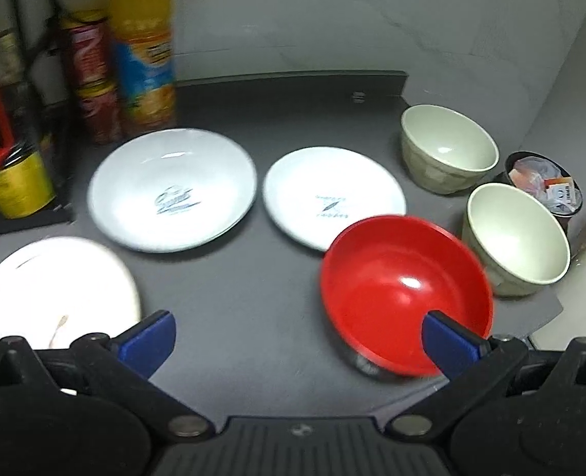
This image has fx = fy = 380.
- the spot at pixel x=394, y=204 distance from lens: 0.46 metres
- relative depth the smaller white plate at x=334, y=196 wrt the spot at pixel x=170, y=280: 0.10 metres
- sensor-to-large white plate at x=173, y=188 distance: 0.46 metres
